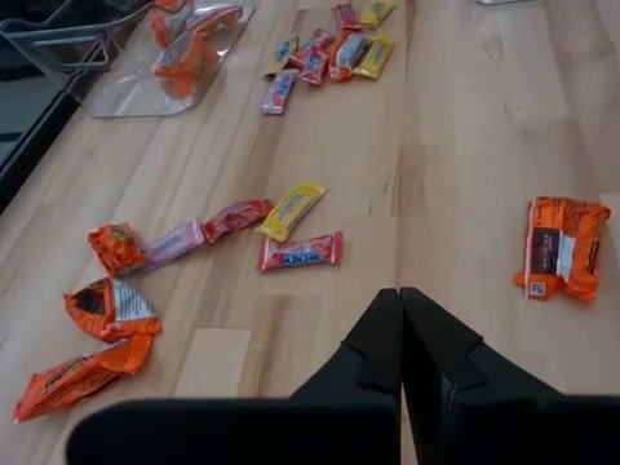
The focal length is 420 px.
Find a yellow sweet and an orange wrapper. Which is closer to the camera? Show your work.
Yellow sweet: pixel (301, 199), depth: about 32.4 cm
Orange wrapper: pixel (74, 380), depth: about 26.0 cm
Depths: 26.0 < 32.4
Closer to the camera: orange wrapper
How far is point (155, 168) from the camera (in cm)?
39.5
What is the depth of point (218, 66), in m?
0.47
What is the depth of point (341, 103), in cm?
39.5
